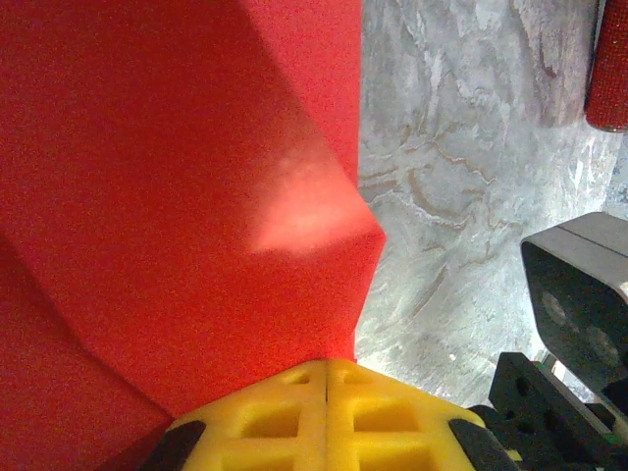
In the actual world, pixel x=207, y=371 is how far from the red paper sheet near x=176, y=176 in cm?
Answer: 3.4 centimetres.
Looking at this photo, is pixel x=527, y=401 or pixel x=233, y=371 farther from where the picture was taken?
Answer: Pixel x=527, y=401.
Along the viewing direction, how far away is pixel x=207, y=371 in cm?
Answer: 6.6 centimetres.
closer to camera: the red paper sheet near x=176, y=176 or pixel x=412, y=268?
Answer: The red paper sheet near x=176, y=176.
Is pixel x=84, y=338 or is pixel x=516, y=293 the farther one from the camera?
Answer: Pixel x=516, y=293.
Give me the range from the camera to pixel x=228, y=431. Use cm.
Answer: 6.1 centimetres.
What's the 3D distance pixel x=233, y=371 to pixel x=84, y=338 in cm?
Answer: 2.8 centimetres.
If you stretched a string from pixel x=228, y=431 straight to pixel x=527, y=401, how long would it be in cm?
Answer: 11.7 centimetres.
